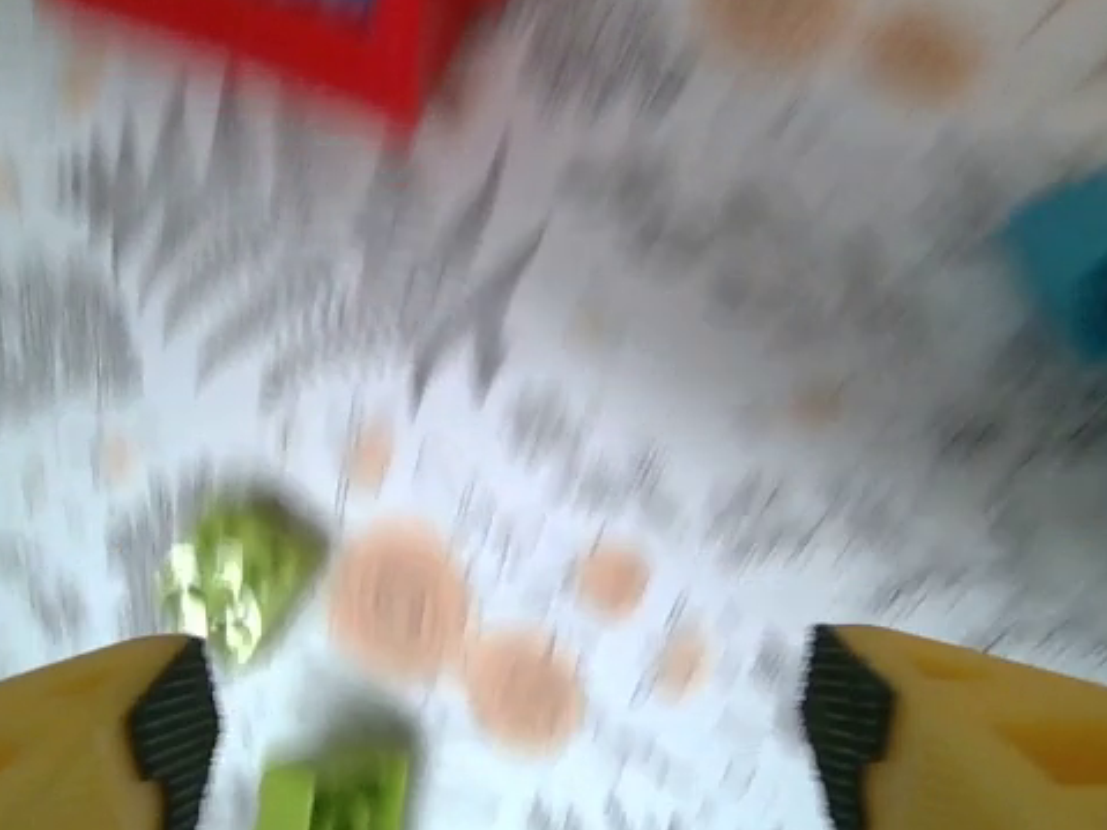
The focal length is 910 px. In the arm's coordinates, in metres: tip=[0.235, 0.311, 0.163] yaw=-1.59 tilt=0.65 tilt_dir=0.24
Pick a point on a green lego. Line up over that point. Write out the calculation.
Green lego: pixel (331, 817)
Spot straight below the gripper: (610, 566)
Error right in the image ≈ -0.068 m
Error up in the image ≈ -0.057 m
Image right, in the arm's axes = (cos(yaw), sin(yaw)) = (cos(-1.59), sin(-1.59)) = (-0.019, -1.000)
Image up, in the arm's axes = (-sin(yaw), cos(yaw)) = (1.000, -0.019)
Move = error right × image right + error up × image up = -0.068 × (-0.019, -1.000) + (-0.057) × (1.000, -0.019) = (-0.056, 0.069) m
Target = tip + move = (0.235, 0.311) + (-0.056, 0.069) = (0.179, 0.380) m
Distance to move = √((-0.056)² + 0.069²) = 0.089 m
Lined up before the move (within 0.02 m)? 0.089 ≥ 0.02, so no
